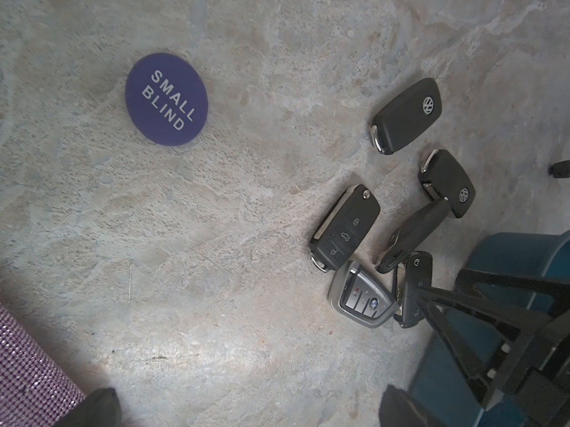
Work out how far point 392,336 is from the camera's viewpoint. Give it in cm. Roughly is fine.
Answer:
Close to 28 centimeters.
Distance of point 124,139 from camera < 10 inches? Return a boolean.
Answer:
True
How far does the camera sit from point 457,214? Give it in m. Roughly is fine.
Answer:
0.28 meters or so.
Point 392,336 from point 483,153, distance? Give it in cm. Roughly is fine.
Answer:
Estimated: 19 centimeters.
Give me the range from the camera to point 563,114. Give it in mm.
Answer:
About 368 millimeters.
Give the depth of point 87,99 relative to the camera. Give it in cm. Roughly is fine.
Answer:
15 centimeters from the camera.
